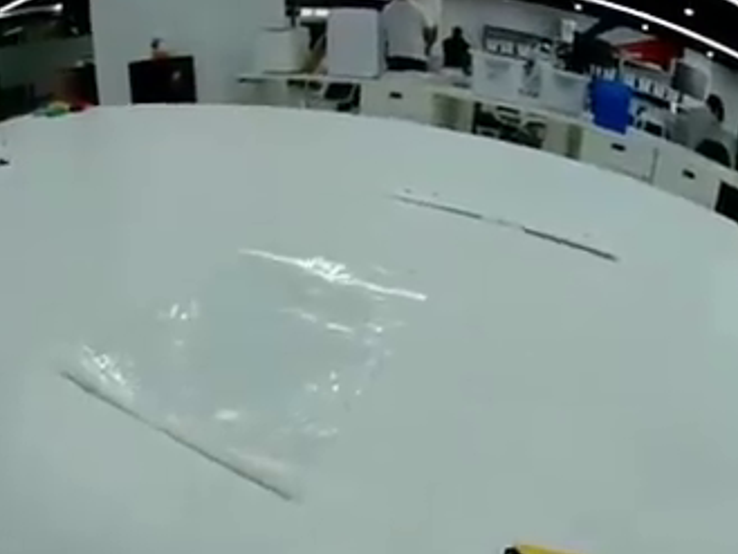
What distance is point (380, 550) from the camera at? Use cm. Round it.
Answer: 18
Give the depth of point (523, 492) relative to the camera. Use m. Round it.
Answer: 0.21
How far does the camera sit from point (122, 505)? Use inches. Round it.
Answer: 7
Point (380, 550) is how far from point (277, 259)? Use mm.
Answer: 275
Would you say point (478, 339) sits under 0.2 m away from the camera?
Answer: no
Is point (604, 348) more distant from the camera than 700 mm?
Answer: no
